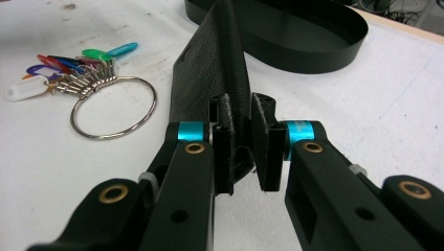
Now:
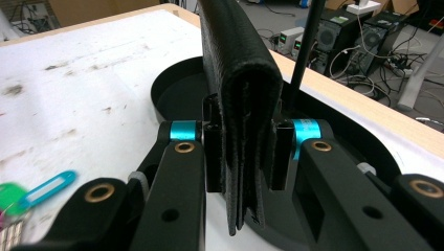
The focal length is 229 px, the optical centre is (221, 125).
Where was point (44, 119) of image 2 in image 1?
[101, 21]
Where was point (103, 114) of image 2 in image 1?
[145, 17]
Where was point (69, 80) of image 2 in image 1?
[111, 0]
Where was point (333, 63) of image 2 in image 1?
hidden
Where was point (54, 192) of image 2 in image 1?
[126, 52]
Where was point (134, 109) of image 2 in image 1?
[169, 13]
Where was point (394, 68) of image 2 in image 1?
hidden
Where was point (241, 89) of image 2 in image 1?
moved
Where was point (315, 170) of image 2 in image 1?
on the gripper
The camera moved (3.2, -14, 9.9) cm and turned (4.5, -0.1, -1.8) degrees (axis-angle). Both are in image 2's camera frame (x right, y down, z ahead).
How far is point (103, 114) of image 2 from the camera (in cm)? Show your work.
In image 1: (145, 17)
Lens distortion: small
With the camera's turn undone = (145, 17) rotated by (-4.5, 0.1, 1.8) degrees = (151, 36)
Parallax in y = 36 - 114 = -78 px
Pixels from centre = 36 - 125 = -89 px
Depth = (focal length * move down - pixels from centre * move ahead) / parallax = (229 * (-14) - (-89) * 9.9) / (-78) = (-3206 - (-881.1)) / (-78) = -2324.9 / (-78) = 29.8 cm
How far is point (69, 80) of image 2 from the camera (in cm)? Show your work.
In image 1: (111, 0)
Lens distortion: small
With the camera's turn undone = (111, 0) rotated by (-4.5, 0.1, 1.8) degrees = (119, 19)
Parallax in y = 19 - 80 = -61 px
Pixels from centre = 19 - 125 = -106 px
Depth = (focal length * move down - pixels from centre * move ahead) / parallax = (229 * (-14) - (-106) * 9.9) / (-61) = (-3206 - (-1049.4)) / (-61) = -2156.6 / (-61) = 35.4 cm
